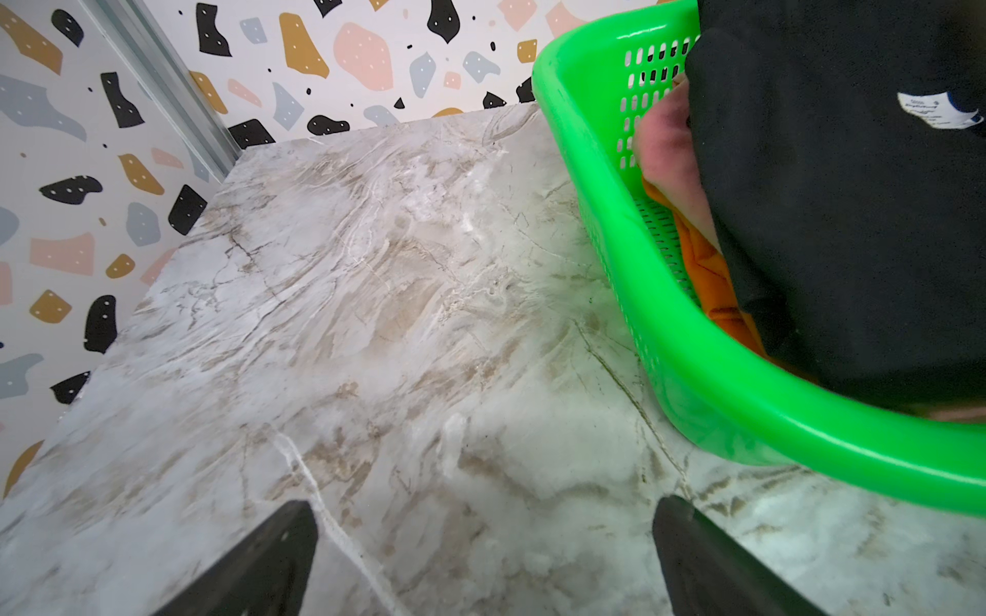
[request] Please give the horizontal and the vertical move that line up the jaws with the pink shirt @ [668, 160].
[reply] About 10.4 cm right and 7.4 cm up.
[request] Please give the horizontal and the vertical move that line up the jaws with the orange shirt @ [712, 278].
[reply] About 11.9 cm right and 2.2 cm up.
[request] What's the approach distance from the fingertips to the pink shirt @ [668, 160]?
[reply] Something like 15.2 cm.
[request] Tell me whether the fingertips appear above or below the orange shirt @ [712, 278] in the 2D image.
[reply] The fingertips appear below the orange shirt @ [712, 278] in the 2D image.
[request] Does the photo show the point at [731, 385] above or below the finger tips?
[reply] In the photo, the point at [731, 385] is above the finger tips.
